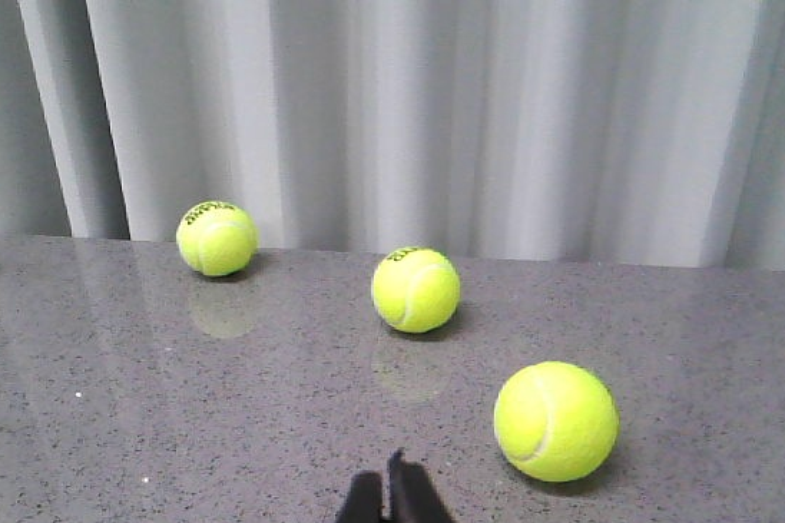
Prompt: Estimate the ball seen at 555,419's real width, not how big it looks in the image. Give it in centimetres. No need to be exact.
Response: 7 cm.

